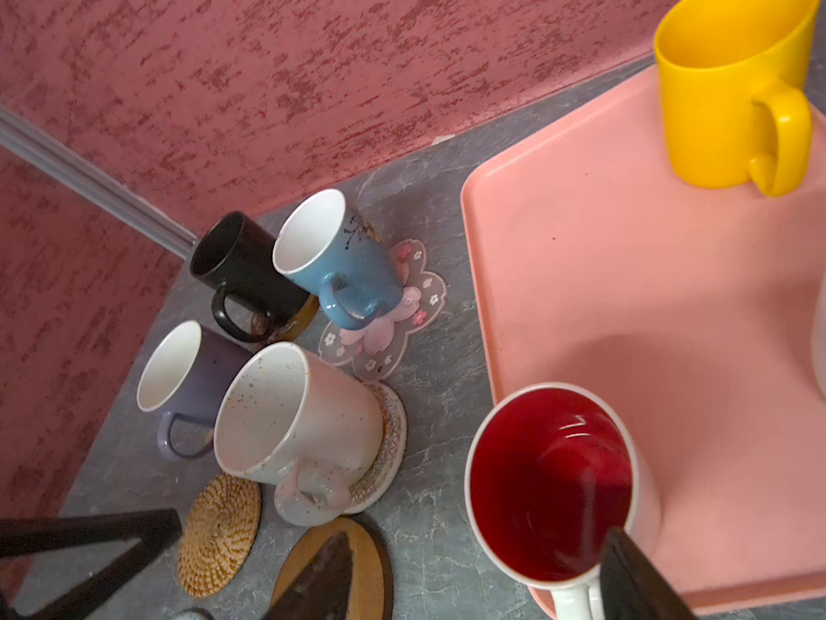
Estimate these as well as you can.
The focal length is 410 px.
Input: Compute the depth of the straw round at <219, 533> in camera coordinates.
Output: approx. 385 millimeters
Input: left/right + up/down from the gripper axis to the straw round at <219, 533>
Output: left by 233 millimeters, then down by 251 millimeters
